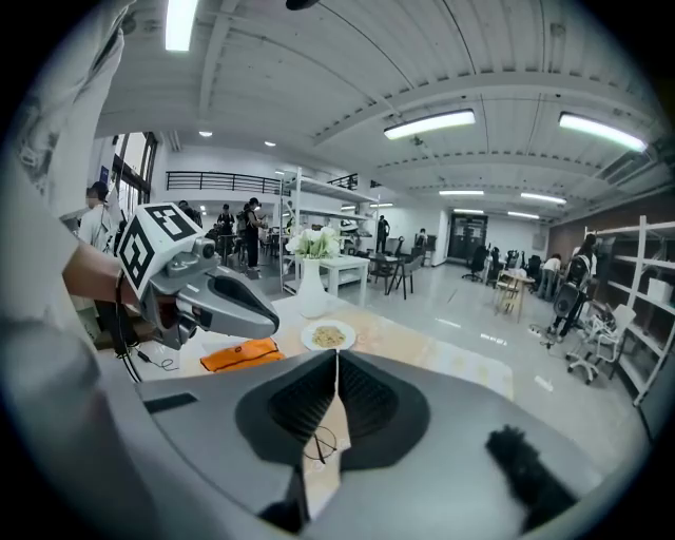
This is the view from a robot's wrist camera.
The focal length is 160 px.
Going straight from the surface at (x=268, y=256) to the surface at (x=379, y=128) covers 3.9 m.
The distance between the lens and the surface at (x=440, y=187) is 4.1 m.
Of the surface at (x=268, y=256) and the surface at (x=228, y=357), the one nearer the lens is the surface at (x=228, y=357).
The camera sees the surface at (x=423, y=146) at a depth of 2.0 m.
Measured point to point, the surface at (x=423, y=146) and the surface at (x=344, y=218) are 2.0 m apart.
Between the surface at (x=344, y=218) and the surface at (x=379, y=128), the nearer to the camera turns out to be the surface at (x=379, y=128).
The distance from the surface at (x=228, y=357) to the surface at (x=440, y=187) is 5.7 m.
